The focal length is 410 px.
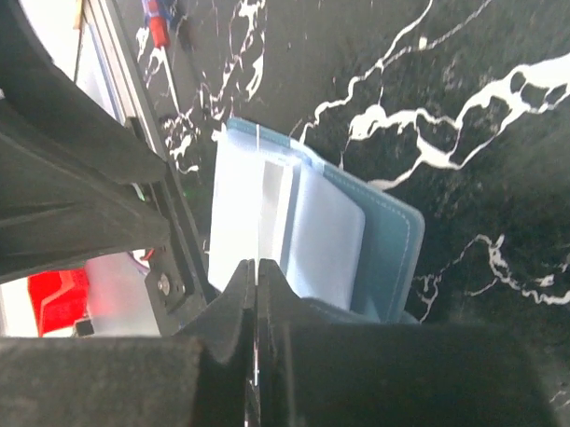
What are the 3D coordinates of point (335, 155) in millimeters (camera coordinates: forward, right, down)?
(193, 23, -27)

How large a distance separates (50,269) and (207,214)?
15.7 cm

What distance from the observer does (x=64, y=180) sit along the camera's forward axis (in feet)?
0.48

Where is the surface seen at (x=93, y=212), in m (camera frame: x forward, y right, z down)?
(0.156, -0.076, -0.001)

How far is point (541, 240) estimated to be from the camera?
12.8 cm

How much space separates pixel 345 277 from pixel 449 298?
41mm

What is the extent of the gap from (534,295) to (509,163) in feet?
0.14

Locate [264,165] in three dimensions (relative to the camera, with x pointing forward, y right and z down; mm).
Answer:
(201, -10, -24)

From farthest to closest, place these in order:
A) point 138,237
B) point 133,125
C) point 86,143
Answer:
point 133,125
point 86,143
point 138,237

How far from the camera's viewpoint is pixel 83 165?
0.15 m

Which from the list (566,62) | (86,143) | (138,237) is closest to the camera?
(566,62)

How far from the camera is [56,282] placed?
714 mm

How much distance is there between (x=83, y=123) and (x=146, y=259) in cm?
23.9

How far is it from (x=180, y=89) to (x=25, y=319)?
1.89 m

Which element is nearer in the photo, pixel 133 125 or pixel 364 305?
pixel 364 305

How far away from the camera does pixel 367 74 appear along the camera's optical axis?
17.3 cm

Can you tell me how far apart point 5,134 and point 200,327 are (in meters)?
0.10

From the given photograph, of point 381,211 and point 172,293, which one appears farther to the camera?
point 172,293

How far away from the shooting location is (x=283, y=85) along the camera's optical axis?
217 millimetres

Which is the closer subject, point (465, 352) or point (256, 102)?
point (465, 352)

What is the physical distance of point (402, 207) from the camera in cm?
15.3

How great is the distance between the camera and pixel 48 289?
70.9cm

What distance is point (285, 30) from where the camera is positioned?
210mm
